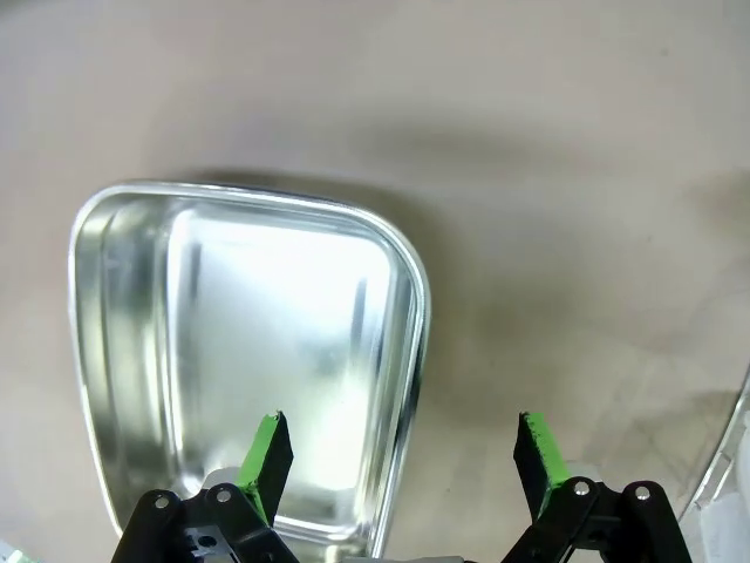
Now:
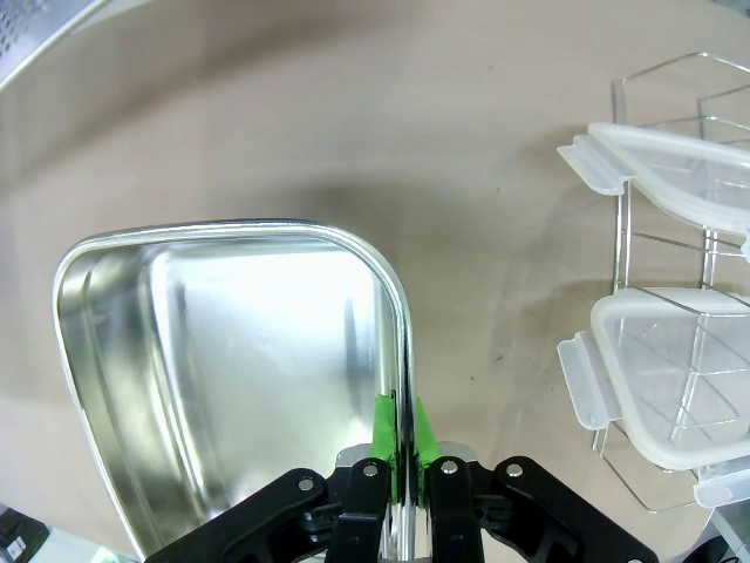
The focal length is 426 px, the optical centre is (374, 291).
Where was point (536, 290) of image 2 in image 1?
[655, 396]
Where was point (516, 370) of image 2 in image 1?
hidden
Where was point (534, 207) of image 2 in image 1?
[688, 276]
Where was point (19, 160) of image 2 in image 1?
out of view
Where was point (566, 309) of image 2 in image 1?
[681, 425]
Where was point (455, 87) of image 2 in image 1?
[617, 62]
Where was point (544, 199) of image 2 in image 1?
[701, 268]
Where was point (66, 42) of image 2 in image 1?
out of view
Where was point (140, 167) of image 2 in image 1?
[92, 89]
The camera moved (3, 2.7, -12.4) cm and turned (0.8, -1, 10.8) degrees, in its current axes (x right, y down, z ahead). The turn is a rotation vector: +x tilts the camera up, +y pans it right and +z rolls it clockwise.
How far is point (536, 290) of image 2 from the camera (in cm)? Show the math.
In image 1: (655, 396)
Lens distortion: too large to triangulate
Estimated depth ≈ 29.0 cm
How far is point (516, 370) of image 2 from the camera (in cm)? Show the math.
In image 1: hidden, so can't triangulate
Estimated depth ≈ 30.5 cm
